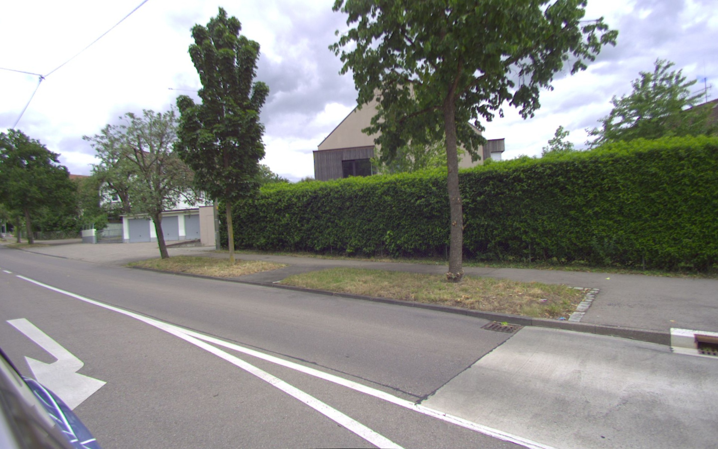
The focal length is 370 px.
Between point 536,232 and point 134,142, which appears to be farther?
point 134,142

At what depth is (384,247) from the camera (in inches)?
531

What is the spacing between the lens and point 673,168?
326 inches

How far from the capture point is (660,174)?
8402 millimetres

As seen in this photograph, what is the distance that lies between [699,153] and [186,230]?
108 feet

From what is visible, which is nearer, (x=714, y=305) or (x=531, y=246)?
(x=714, y=305)

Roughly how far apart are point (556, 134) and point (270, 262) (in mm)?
12667

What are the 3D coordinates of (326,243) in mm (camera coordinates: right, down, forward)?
(-1099, 770, 15056)

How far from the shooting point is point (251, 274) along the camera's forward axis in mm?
11455

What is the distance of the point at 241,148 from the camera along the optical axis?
12023 millimetres

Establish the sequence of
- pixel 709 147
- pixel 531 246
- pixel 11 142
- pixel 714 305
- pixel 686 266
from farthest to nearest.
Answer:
1. pixel 11 142
2. pixel 531 246
3. pixel 686 266
4. pixel 709 147
5. pixel 714 305

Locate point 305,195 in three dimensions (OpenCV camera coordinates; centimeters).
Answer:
(-202, -113, 1575)

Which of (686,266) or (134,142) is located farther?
(134,142)

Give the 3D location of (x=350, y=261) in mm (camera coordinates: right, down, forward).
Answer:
(-98, 1340, 13416)

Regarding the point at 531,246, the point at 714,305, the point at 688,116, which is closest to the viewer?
the point at 714,305

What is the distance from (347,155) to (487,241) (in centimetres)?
1683

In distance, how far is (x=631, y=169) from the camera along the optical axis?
28.9 ft

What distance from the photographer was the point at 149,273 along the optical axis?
44.2 ft

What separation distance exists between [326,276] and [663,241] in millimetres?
7927

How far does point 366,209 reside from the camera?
45.0ft

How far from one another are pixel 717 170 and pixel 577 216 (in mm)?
2711

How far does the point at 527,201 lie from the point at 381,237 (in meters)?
5.05

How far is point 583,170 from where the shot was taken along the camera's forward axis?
31.0ft
